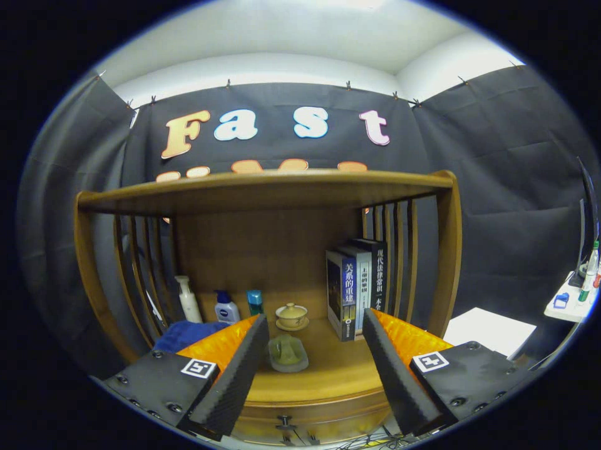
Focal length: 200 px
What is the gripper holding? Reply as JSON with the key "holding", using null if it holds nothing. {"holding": null}
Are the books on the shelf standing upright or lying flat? Standing upright
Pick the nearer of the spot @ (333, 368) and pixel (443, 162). the spot @ (333, 368)
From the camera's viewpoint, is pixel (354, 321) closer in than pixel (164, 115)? yes
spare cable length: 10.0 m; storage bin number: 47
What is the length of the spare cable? 10.0 m
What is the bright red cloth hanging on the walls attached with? The wall cloth is black, not red
